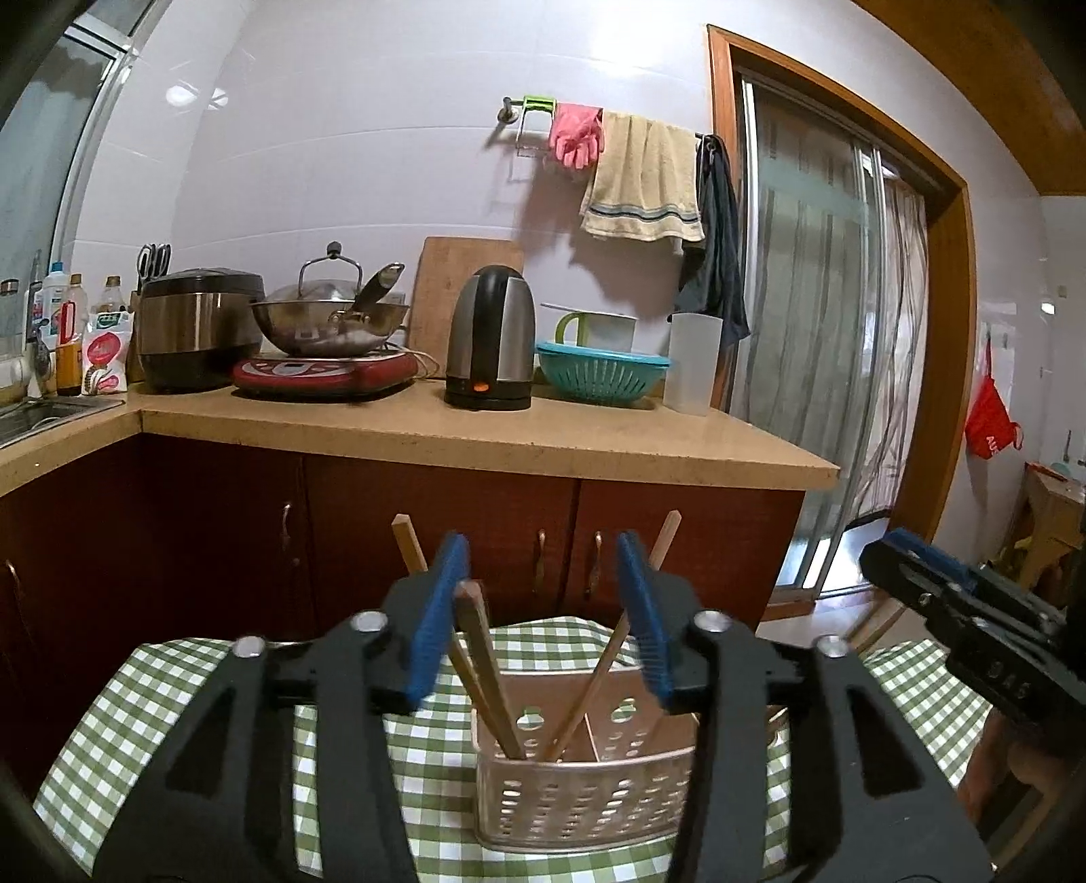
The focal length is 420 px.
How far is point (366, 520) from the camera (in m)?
0.517
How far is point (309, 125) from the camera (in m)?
0.824
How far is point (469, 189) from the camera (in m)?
0.925
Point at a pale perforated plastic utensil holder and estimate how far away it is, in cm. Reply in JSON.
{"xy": [583, 795], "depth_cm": 15.4}
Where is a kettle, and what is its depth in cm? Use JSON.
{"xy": [489, 339], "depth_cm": 61.4}
